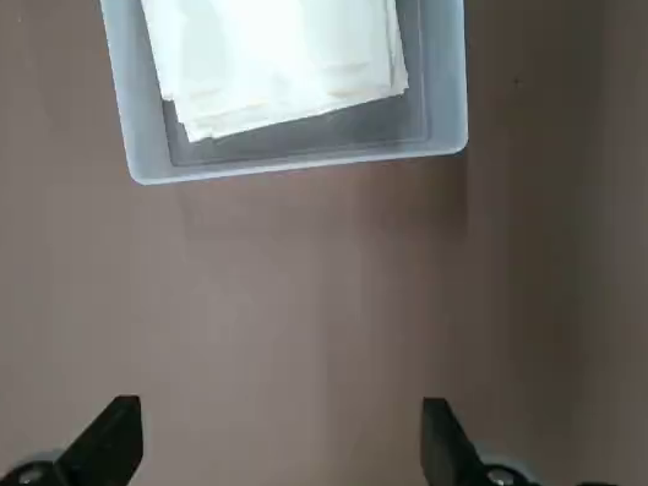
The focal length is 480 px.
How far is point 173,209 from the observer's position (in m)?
0.558

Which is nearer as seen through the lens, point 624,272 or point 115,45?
point 115,45

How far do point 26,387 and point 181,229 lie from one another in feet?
0.976

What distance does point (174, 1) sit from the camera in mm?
457

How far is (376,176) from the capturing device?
0.557 meters

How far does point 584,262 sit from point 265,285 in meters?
0.385

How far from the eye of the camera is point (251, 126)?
0.483 meters

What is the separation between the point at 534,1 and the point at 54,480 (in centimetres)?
60.4

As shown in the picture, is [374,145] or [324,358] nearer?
[374,145]

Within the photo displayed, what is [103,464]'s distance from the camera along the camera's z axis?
0.373 feet

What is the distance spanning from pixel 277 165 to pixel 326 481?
1.419 feet

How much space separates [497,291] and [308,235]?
0.792 ft

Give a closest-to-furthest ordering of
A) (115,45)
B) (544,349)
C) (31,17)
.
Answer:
(115,45)
(31,17)
(544,349)

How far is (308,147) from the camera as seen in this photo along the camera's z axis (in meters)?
0.551

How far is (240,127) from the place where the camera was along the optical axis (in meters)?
0.483

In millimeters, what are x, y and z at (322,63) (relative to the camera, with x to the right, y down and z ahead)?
(-1, -173, 458)

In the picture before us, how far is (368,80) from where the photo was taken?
1.512 ft

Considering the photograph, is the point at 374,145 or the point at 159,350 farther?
the point at 159,350

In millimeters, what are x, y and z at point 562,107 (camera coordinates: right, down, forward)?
(270, -154, 546)

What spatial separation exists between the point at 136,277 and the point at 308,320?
21.6 centimetres

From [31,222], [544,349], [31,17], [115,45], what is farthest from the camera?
[544,349]

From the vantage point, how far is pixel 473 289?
58.3 cm

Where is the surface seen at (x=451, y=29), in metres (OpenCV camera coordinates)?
(0.119, -0.200, 0.451)
